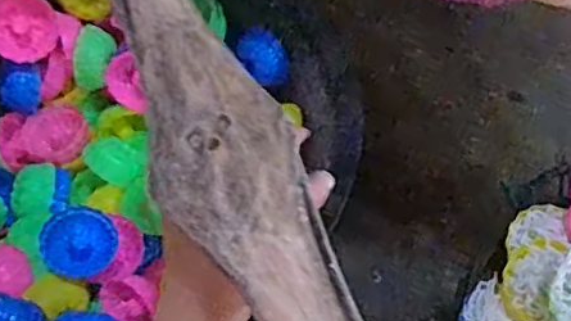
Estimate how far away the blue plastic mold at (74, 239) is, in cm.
61.2
